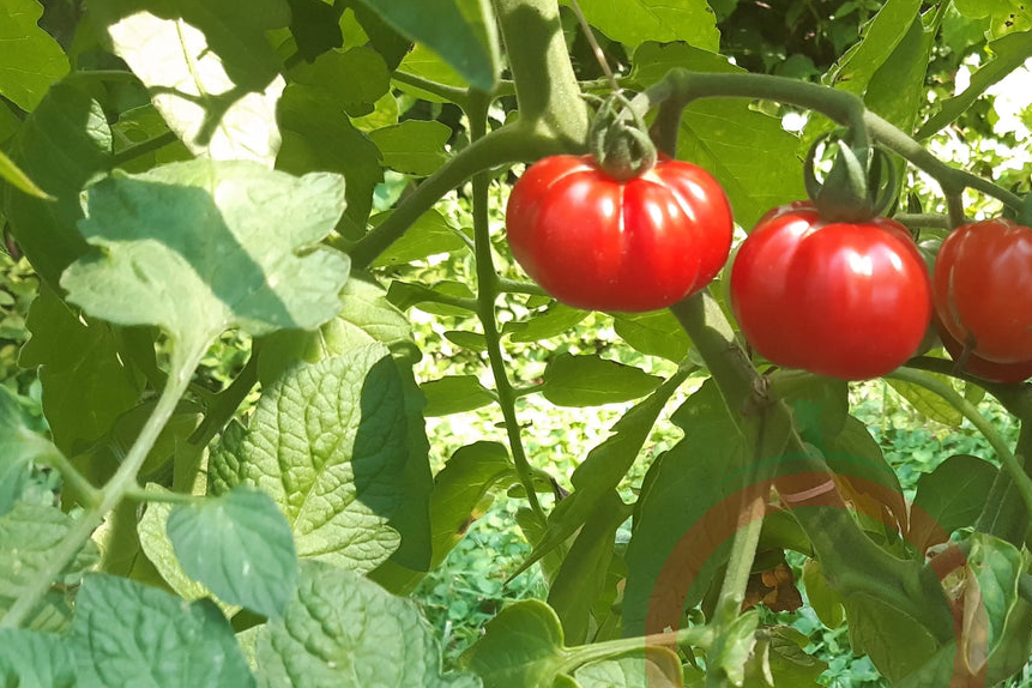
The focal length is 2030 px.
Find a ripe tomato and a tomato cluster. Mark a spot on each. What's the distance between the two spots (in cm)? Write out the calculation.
Ripe tomato: at (619, 231), depth ~ 54.1 cm
Tomato cluster: at (792, 273), depth ~ 55.5 cm
Offset in the image plane ~ 4.7 cm
Depth offset = 55.5 - 54.1 = 1.4 cm
Total distance = sqrt(offset in the image plane**2 + depth offset**2) = sqrt(4.7**2 + 1.4**2) = 4.9 cm
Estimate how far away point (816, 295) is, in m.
0.55
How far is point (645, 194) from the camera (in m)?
0.54
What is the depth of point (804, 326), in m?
0.55
